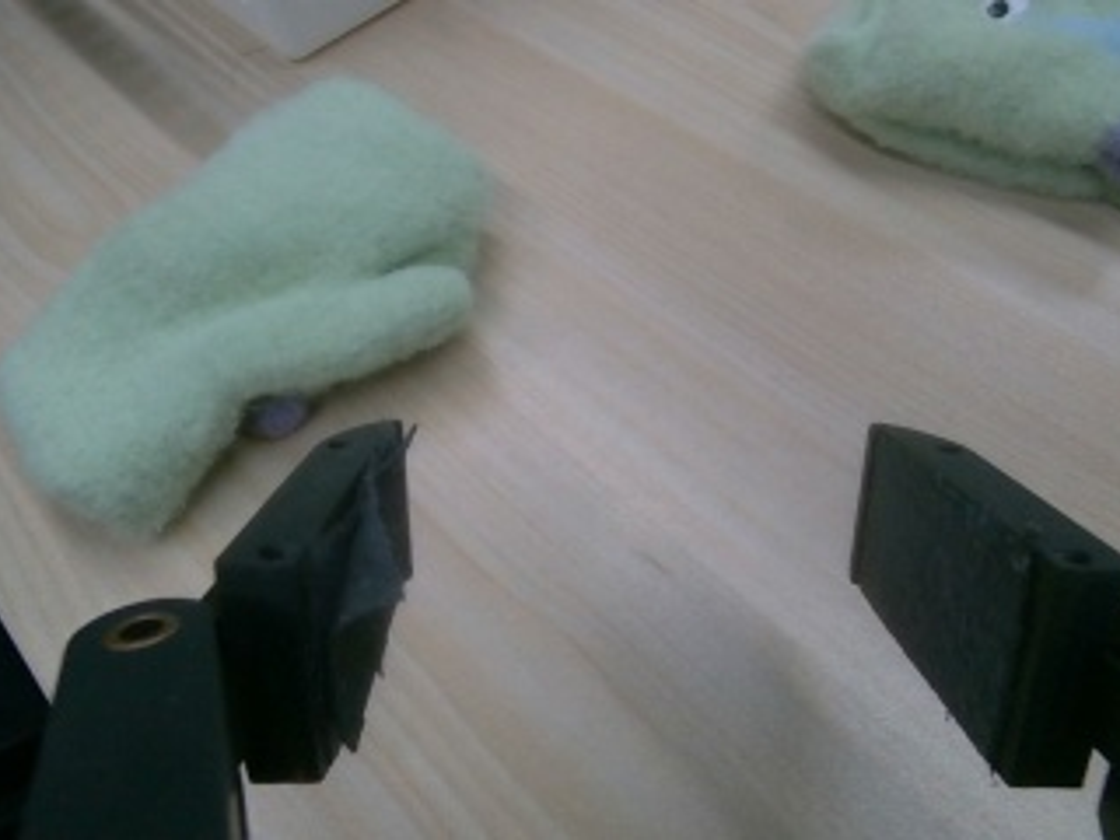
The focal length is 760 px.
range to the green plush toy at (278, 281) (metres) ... 0.155
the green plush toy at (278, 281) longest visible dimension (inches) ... 4.3
